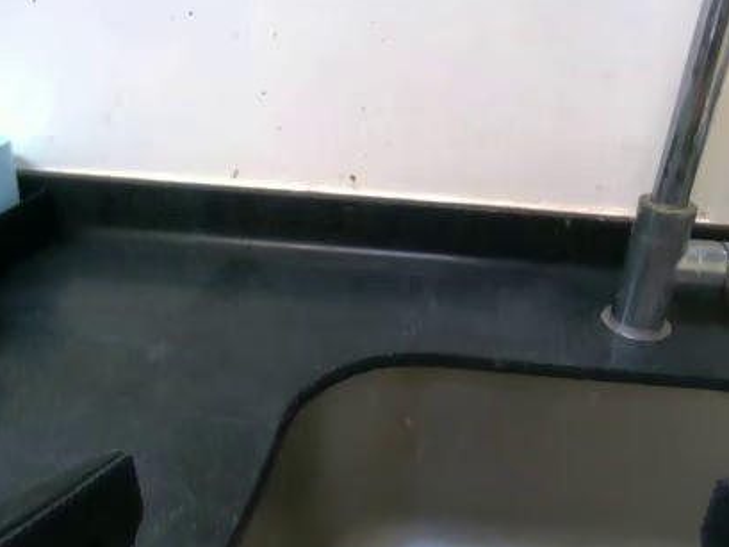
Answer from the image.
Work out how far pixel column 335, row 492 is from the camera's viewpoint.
~300 millimeters.
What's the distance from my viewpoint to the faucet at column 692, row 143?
~339 millimeters.
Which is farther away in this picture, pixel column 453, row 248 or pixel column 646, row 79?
Pixel column 453, row 248.
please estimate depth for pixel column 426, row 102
~459 millimeters.
